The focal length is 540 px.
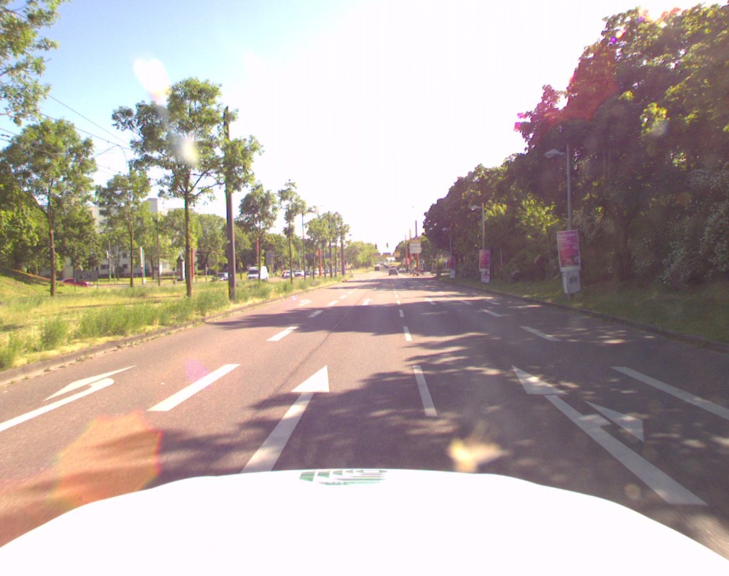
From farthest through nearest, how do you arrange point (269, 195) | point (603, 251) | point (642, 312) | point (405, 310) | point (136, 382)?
point (603, 251), point (269, 195), point (405, 310), point (642, 312), point (136, 382)

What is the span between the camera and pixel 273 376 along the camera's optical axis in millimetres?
7675

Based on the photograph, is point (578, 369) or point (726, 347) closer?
point (578, 369)

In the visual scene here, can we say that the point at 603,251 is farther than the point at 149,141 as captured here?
Yes

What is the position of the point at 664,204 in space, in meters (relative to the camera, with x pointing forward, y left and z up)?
(25.62, -13.71, 3.82)

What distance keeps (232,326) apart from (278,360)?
5.82 metres

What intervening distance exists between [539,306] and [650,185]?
620cm

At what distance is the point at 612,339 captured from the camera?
11396mm

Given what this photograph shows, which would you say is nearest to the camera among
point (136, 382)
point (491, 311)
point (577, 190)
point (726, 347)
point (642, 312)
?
point (136, 382)

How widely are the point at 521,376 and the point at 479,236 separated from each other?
136 ft

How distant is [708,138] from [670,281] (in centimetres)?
1000

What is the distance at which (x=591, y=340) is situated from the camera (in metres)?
11.2

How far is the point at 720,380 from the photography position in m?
7.34

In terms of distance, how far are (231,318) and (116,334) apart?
601 centimetres

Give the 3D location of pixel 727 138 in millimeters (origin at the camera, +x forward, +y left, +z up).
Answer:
(12062, -7824, 3227)

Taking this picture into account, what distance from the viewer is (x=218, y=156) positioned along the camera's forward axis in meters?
18.8

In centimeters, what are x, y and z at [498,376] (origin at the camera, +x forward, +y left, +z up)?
(766, -182, -119)

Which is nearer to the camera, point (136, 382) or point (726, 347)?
point (136, 382)

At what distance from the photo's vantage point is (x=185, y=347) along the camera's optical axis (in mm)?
10738

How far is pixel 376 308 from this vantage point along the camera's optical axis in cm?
2060

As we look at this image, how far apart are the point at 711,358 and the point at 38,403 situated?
985cm

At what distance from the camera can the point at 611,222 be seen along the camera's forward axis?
103 feet

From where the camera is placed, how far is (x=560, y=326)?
544 inches
